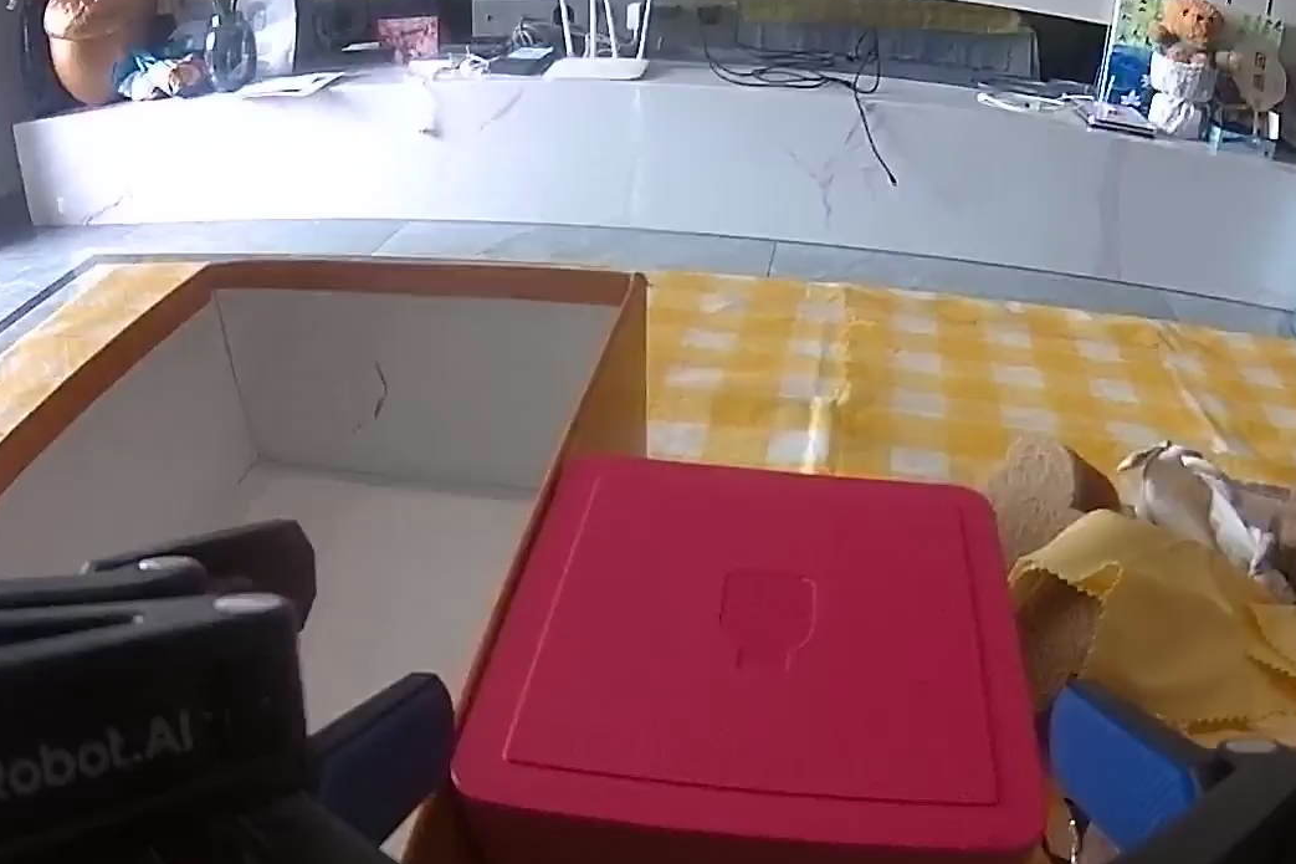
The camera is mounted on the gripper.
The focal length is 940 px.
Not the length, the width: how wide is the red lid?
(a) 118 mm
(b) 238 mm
a
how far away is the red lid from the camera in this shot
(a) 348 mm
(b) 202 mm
b
